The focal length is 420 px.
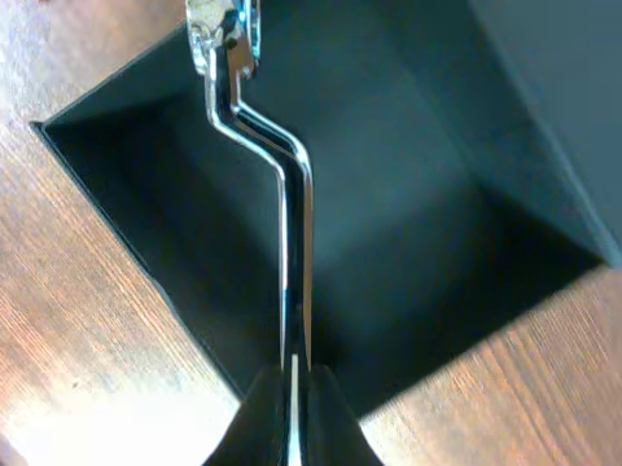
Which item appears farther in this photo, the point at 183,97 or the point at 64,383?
the point at 64,383

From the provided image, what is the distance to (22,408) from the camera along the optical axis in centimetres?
27.1

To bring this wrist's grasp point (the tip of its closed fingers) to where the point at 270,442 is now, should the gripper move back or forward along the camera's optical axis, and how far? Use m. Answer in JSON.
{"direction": "back", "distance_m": 0.034}

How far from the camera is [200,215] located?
0.260 m

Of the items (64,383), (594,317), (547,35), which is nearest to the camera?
(547,35)

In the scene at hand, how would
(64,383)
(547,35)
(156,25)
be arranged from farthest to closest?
(64,383) > (156,25) > (547,35)

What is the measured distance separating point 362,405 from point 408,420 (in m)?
0.099

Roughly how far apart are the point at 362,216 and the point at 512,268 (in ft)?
0.322

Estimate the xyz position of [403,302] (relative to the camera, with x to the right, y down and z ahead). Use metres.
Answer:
(0.060, 0.045, 0.278)

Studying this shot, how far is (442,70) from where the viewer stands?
0.742ft

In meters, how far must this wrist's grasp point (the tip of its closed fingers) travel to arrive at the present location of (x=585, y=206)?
0.169

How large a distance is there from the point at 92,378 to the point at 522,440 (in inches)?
11.81

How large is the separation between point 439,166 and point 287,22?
12.8cm

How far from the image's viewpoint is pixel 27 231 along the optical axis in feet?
0.840

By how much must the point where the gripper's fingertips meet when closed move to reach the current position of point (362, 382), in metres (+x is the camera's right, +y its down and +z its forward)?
(0.032, 0.049, 0.142)

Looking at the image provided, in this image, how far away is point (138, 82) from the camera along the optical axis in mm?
201

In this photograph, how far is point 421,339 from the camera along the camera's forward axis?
244 millimetres

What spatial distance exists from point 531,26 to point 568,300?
0.186 meters

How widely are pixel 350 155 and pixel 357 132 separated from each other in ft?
0.048

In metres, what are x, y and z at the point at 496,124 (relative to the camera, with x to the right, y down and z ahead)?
(0.093, -0.055, 0.214)

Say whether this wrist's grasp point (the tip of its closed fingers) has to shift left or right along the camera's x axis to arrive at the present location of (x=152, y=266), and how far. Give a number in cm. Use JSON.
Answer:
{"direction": "left", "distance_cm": 6.9}

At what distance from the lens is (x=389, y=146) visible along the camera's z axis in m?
0.264

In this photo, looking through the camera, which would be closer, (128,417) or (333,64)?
(333,64)

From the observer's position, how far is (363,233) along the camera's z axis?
0.886 feet

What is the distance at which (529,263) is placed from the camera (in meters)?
0.254

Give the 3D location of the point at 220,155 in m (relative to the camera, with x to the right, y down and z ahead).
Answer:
(-0.056, -0.047, 0.257)

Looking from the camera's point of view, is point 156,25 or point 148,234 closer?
point 148,234
